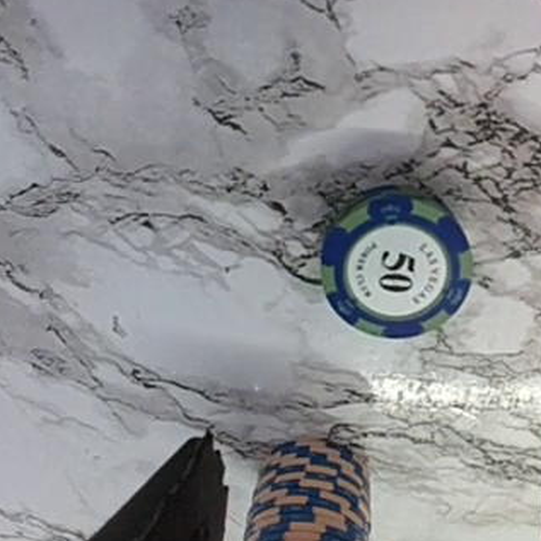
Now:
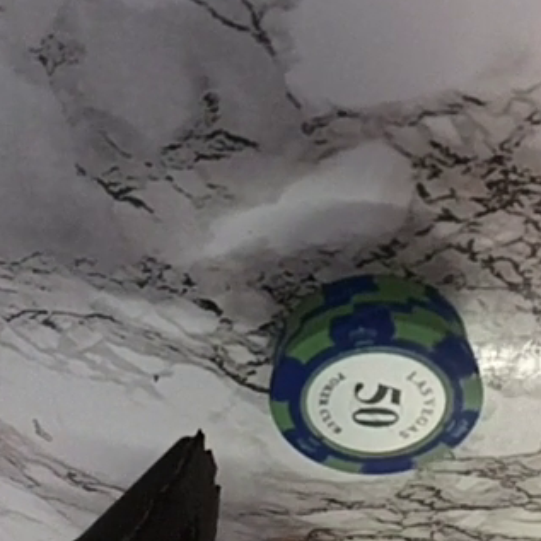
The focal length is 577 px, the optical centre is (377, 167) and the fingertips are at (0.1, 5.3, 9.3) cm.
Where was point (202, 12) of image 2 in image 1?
out of view
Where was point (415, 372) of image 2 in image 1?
[426, 244]
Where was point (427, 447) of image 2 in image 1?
[432, 313]
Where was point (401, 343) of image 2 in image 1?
[416, 219]
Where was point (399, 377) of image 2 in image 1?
[414, 247]
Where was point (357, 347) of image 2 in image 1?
[386, 220]
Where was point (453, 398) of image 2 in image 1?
[452, 268]
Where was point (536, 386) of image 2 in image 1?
[515, 289]
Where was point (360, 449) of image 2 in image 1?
[383, 313]
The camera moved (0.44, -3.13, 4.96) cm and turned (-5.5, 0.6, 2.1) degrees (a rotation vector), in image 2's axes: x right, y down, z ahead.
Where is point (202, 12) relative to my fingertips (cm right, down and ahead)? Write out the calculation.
In image 1: out of view, so can't triangulate
Depth by eye ≈ 9.2 cm
Right of the camera ≈ -3.0 cm
Down from the camera ≈ -2.6 cm
From the fingertips = (right, down, depth) − fingertips = (-3.0, -2.6, 9.2) − (0.1, 5.3, 9.3) = (-3.1, -7.9, -0.1) cm
Between the fingers? no
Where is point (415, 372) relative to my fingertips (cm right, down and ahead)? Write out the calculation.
In image 1: (426, 244)
Lens distortion: small
Without the rotation = (426, 244) rotated by (5.5, -0.6, -2.1) degrees = (421, 186)
Parallax in y = 186 − 372 = -186 px
Pixels from centre = 186 − 167 = 19 px
Depth = (focal length × move down − pixels from centre × move ahead) ÷ parallax = (577 × (-3.13) − 19 × 4.96) ÷ (-186) = (-1806.01 − 94.24) ÷ (-186) = -1900.25 ÷ (-186) = 10.2 cm
Right of the camera ≈ 0.7 cm
Down from the camera ≈ 3.8 cm
From the fingertips = (right, down, depth) − fingertips = (0.7, 3.8, 10.2) − (0.1, 5.3, 9.3) = (0.6, -1.5, 0.9) cm
Between the fingers? maybe
